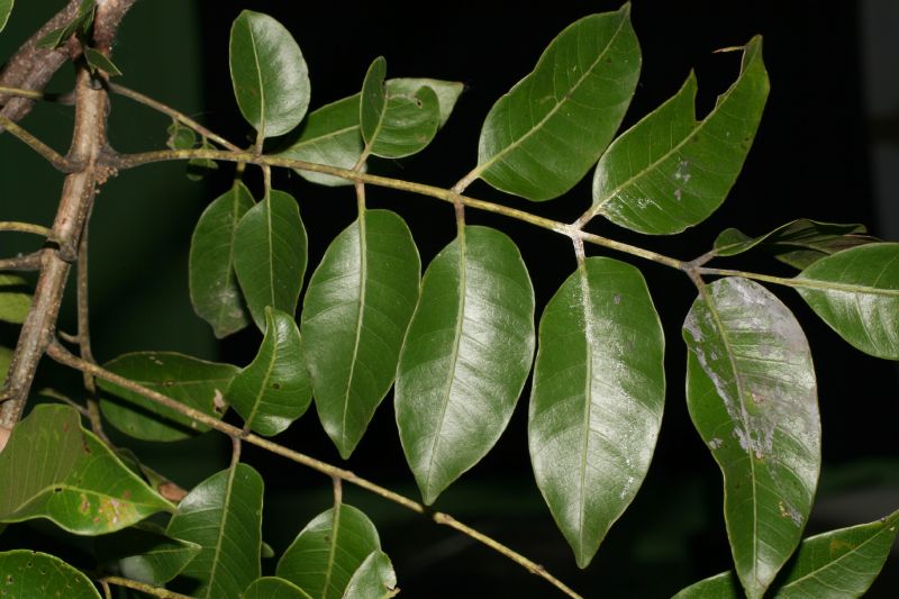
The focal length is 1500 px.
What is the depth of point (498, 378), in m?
0.417
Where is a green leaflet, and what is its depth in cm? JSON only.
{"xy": [596, 399], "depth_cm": 40.6}
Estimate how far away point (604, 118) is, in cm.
42.3
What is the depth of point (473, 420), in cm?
41.4
